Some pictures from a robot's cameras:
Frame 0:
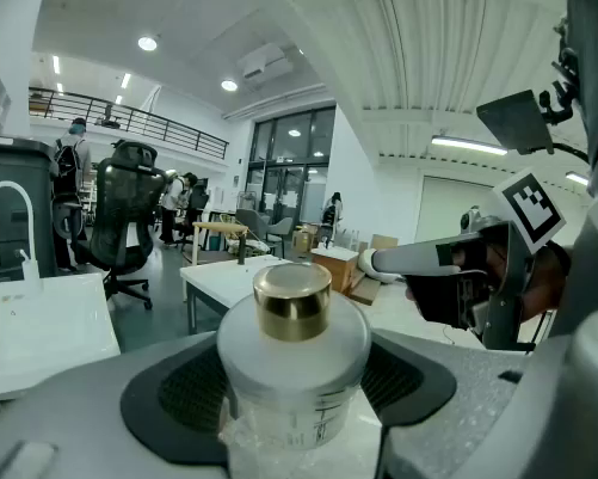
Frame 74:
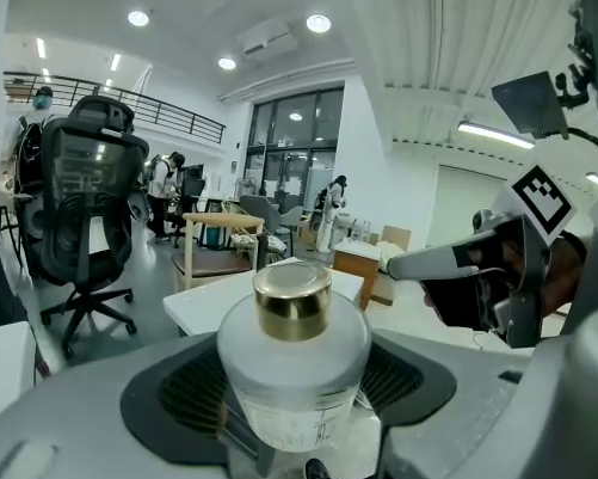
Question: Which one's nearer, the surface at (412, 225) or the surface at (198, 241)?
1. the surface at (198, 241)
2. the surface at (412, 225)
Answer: 1.

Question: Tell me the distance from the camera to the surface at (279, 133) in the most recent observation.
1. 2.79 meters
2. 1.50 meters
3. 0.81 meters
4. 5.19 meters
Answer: 4.

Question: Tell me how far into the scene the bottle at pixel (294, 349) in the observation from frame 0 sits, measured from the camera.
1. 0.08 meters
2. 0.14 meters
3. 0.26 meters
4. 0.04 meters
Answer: 1.

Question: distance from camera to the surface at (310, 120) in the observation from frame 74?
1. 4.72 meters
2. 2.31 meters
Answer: 1.

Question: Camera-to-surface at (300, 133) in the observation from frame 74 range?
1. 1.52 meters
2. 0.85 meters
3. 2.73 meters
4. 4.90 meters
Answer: 4.

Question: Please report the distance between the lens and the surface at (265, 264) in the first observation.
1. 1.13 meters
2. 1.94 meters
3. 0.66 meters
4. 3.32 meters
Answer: 1.

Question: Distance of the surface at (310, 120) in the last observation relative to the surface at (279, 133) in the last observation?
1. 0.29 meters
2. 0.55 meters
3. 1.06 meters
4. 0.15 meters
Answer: 3.

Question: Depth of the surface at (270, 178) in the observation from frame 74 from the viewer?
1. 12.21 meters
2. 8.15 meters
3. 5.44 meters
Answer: 3.

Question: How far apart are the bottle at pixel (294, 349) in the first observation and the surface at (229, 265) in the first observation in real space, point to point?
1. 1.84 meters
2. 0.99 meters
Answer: 2.

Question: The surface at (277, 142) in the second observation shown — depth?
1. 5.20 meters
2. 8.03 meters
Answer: 1.

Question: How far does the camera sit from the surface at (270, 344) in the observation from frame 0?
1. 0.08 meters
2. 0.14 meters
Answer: 1.

